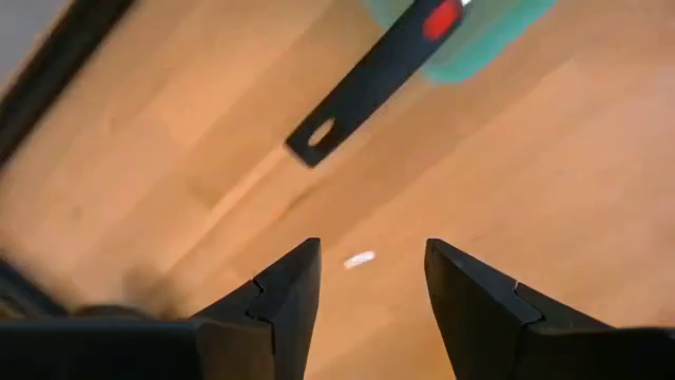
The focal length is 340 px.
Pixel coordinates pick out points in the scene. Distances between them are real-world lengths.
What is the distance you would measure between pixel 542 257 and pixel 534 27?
0.18m

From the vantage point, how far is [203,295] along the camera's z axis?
32.1 cm

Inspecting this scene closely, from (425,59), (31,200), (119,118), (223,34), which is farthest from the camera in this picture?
(31,200)

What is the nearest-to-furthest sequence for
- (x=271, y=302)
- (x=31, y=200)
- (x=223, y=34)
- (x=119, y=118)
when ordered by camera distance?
(x=271, y=302) → (x=223, y=34) → (x=119, y=118) → (x=31, y=200)

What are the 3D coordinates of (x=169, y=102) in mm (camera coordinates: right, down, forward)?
(-135, -71, 267)

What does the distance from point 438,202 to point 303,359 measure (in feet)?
0.71

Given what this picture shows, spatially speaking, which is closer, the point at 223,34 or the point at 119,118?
the point at 223,34

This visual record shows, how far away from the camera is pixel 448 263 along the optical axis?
0.284 ft

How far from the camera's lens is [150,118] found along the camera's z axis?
0.891 ft

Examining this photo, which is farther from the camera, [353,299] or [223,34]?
[353,299]

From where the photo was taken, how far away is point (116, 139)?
0.28 meters

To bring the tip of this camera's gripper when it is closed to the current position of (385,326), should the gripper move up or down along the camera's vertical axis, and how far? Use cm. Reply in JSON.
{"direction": "down", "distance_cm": 10.5}

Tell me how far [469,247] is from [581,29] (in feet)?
0.58

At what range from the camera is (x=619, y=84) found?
0.24m

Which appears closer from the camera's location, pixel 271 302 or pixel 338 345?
pixel 271 302

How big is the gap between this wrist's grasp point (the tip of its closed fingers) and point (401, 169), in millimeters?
171

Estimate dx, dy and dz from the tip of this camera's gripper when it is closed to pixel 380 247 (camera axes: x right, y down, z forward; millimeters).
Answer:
(24, 27, 184)

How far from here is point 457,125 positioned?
258 millimetres

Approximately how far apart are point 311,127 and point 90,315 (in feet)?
0.88

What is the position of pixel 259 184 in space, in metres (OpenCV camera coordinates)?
(-0.067, -0.008, 0.283)

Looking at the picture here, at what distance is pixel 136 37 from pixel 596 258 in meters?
0.41

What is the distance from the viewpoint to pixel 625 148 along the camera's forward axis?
0.836ft

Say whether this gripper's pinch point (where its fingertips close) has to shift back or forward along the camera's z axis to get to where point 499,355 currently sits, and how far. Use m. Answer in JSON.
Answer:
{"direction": "back", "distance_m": 0.044}

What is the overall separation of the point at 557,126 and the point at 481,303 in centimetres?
23.7

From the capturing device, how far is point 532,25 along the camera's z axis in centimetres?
23.4

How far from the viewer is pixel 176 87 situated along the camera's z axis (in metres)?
0.26

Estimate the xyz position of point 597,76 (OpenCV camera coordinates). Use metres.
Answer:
(0.184, -0.084, 0.241)
